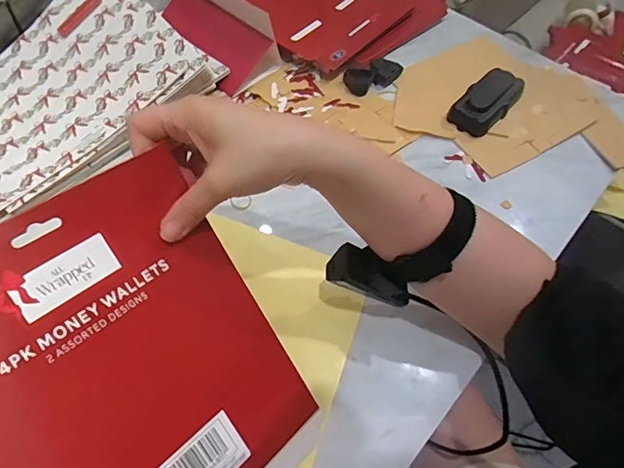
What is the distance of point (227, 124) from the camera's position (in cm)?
27.3

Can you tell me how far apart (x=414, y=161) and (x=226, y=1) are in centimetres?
30.3

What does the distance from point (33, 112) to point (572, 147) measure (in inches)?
23.95

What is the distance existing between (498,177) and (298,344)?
29.7 cm

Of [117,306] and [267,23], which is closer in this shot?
[117,306]

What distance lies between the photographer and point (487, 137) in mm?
558

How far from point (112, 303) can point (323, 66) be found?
0.406 m

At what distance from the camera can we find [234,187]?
0.282 meters

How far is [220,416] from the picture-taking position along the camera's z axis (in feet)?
1.043

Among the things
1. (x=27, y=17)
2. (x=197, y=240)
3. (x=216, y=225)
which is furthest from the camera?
(x=27, y=17)

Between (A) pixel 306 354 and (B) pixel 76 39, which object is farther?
(B) pixel 76 39

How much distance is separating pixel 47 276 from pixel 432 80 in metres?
0.529

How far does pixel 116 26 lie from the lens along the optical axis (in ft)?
1.574

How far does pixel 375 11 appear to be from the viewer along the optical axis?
0.630m

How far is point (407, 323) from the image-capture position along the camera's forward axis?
42.1 centimetres

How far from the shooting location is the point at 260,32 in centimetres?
54.2

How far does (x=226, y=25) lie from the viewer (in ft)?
1.810

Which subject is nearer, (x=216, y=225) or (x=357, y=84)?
(x=216, y=225)

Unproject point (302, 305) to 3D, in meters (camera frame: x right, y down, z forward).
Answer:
(-0.010, 0.065, 0.421)

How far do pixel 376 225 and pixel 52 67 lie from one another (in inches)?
16.03

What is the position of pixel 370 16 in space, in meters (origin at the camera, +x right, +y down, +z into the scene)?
(0.080, -0.302, 0.627)

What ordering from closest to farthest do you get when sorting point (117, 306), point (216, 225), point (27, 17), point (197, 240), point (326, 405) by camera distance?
1. point (117, 306)
2. point (197, 240)
3. point (326, 405)
4. point (216, 225)
5. point (27, 17)

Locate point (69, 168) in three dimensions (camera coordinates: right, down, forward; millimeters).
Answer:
(-244, -66, 442)
